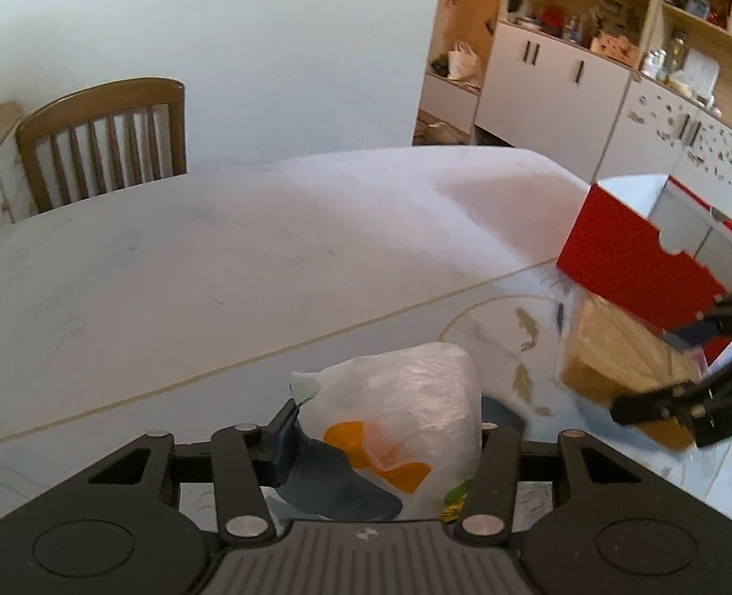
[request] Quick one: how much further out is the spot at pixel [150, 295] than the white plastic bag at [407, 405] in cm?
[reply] 18.8cm
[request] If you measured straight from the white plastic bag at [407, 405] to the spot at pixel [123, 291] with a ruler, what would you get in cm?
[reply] 28.6cm
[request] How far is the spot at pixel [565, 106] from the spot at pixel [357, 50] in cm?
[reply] 143.0cm
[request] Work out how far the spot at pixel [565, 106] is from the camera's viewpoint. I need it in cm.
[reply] 186.8cm
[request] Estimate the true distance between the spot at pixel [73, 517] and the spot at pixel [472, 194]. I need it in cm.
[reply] 50.7cm
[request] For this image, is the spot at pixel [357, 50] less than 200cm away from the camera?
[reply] yes
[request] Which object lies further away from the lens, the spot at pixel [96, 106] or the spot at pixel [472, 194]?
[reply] the spot at pixel [96, 106]
